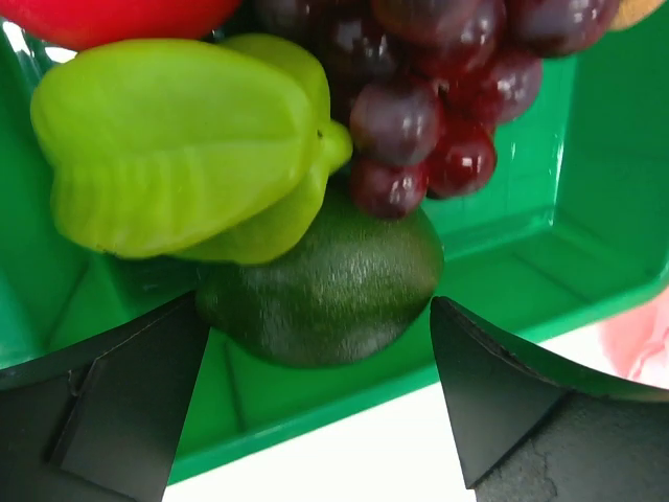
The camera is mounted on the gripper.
If you stuck a marker halfway between the yellow-green ribbed fruit at pixel [188, 146] and the dark green fruit at pixel [324, 292], which side of the marker would the dark green fruit at pixel [324, 292] be on, right or left?
right
Packing a shelf left to right in the order shown in the photo, does the dark green fruit at pixel [324, 292] go in after or before the yellow-green ribbed fruit at pixel [188, 146]?
after
